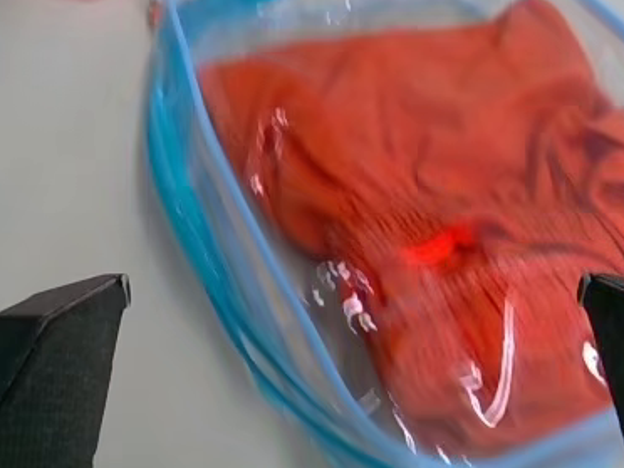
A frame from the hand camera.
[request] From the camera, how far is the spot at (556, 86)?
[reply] 0.278 m
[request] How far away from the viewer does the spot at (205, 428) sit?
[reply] 0.198 m
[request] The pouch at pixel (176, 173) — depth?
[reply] 0.243 m
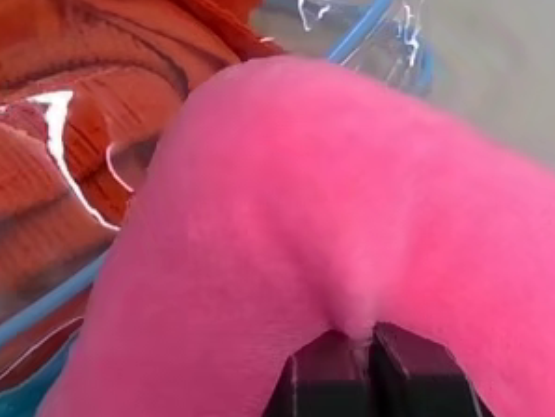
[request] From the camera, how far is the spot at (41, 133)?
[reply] 0.153 m
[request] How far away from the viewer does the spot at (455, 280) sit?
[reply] 0.097 m
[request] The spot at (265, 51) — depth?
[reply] 0.191 m
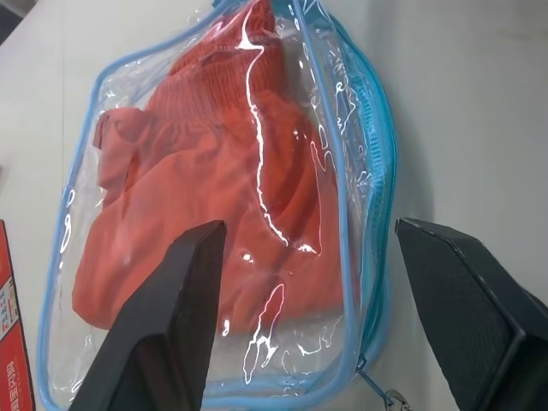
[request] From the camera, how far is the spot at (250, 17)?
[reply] 0.189 m
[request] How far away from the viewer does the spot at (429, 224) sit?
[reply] 0.088 m
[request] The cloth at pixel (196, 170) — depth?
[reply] 0.183 m
